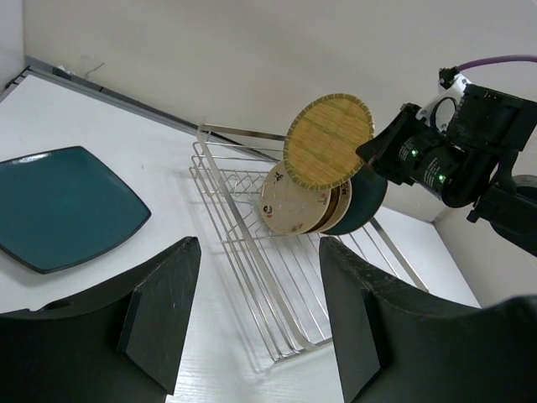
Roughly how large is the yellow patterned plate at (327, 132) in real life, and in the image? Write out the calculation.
Real size ≈ 16.8 cm
Edge pixels: (310, 188), (344, 94)
Size in pixels = sqrt((344 - 310)^2 + (188 - 94)^2) = 100 px
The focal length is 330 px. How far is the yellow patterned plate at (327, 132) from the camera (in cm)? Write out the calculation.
Distance = focal length * real size / size in pixels = 330 * 16.8 / 100 = 55.4 cm
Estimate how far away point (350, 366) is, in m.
0.10
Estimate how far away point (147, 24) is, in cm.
59.9
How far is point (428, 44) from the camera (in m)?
0.68
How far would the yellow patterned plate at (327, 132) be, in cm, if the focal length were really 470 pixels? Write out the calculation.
Distance = focal length * real size / size in pixels = 470 * 16.8 / 100 = 79.0 cm
